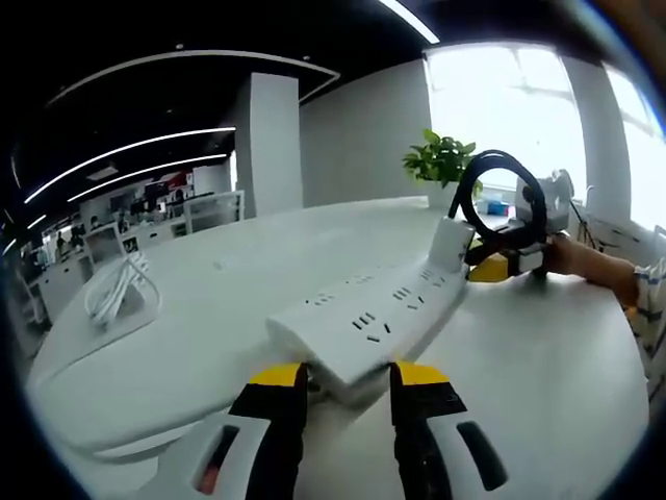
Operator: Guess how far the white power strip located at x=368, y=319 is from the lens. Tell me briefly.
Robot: Looks like 13.4 centimeters.
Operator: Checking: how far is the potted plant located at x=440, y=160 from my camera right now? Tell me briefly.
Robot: Somewhere near 75.6 centimeters.
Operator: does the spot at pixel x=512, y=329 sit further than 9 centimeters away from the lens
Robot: yes
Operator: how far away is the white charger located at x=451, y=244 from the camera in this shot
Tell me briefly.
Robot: The white charger located at x=451, y=244 sits about 19.8 centimeters away.
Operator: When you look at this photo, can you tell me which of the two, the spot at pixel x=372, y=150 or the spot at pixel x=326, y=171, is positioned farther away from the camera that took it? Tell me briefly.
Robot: The spot at pixel x=326, y=171 is further away.
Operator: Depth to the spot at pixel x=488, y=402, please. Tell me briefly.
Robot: I'd say 9.1 centimeters.
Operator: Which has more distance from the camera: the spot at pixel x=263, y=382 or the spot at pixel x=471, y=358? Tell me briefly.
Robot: The spot at pixel x=471, y=358, it's more distant.
